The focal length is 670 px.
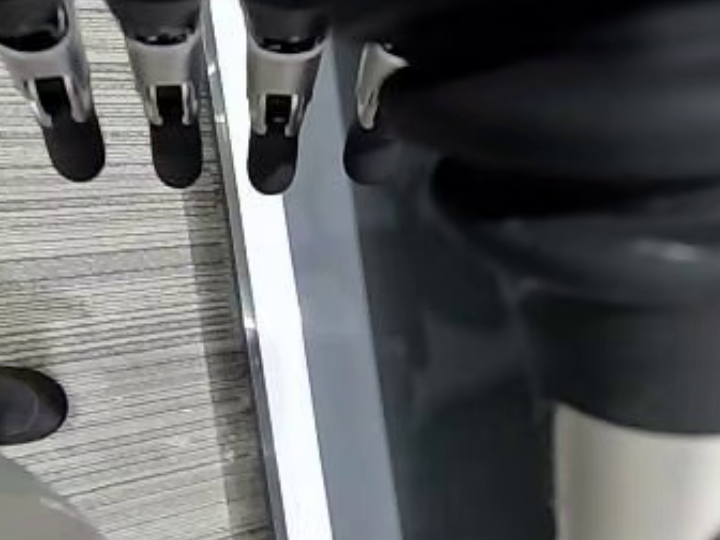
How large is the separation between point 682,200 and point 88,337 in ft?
1.950

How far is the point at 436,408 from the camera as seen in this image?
1.782 feet

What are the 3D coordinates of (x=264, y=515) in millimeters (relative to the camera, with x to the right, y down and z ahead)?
(-92, 238, 629)

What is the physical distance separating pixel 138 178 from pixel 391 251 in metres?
0.256

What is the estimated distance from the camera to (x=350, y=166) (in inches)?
6.10

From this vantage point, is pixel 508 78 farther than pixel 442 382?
No

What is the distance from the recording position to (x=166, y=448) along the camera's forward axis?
0.594 meters

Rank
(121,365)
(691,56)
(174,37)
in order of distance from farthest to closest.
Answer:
(121,365) > (174,37) > (691,56)

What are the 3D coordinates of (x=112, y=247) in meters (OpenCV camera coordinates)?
(-0.228, -0.021, 0.597)

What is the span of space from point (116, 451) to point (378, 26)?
0.585 meters

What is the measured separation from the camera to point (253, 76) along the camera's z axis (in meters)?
0.159

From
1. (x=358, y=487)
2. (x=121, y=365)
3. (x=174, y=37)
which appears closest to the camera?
(x=174, y=37)

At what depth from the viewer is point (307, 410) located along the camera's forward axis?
1.599 ft

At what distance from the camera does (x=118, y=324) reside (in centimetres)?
59.1

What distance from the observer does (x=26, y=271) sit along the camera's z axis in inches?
22.09

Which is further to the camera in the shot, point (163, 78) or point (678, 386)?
point (163, 78)

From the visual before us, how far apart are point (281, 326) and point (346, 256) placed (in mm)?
76

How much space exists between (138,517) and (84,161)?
0.493 meters

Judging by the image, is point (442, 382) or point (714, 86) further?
point (442, 382)

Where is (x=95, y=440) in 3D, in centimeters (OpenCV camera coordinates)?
(-23.5, 15.2, 56.6)

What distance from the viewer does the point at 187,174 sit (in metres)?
0.197

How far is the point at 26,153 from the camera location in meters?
0.575

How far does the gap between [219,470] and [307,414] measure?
0.179m
